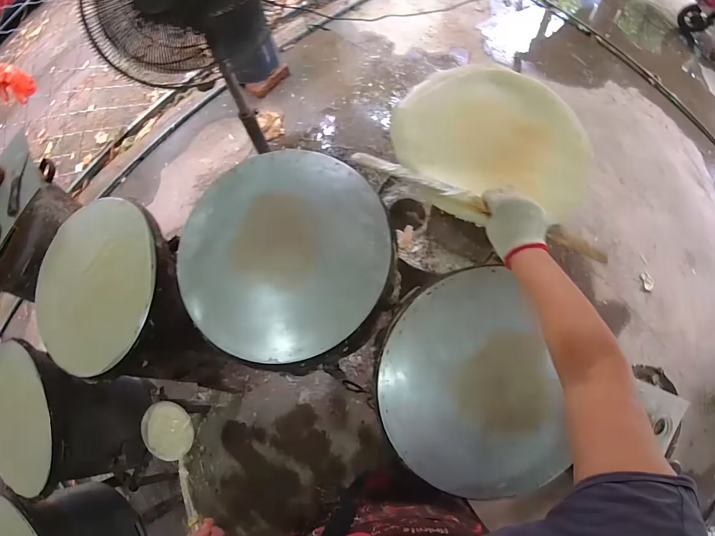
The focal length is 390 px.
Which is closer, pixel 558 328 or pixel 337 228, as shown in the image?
pixel 558 328

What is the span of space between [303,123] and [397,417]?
5.095ft

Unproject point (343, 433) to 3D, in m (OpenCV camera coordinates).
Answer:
(-0.063, 0.603, 1.316)

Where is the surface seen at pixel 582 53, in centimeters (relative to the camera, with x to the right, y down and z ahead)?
(140.3, -138.5, 187.3)

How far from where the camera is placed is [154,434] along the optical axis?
0.524 meters

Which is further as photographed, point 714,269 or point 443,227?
point 714,269

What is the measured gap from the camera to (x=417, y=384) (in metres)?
0.579

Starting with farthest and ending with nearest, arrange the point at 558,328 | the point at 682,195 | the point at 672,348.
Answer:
the point at 682,195 → the point at 672,348 → the point at 558,328

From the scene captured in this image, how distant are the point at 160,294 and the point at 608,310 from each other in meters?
1.557

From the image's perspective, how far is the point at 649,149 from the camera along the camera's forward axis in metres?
1.580

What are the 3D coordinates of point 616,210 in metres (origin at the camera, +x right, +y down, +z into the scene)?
(1.218, -0.271, 1.515)

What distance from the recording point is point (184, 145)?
1.797 meters

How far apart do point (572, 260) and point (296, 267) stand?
4.097ft

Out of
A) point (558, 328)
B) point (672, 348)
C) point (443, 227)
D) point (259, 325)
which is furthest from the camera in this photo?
point (672, 348)

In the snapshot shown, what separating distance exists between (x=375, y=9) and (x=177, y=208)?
1630mm

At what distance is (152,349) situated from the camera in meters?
0.706

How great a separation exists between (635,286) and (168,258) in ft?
5.717

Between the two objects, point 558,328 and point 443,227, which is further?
point 443,227

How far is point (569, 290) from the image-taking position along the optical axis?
39.3 centimetres

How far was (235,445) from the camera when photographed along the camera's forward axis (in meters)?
1.334

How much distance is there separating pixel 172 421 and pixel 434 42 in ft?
7.291

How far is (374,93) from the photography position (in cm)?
182.2

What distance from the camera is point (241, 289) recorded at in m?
0.649
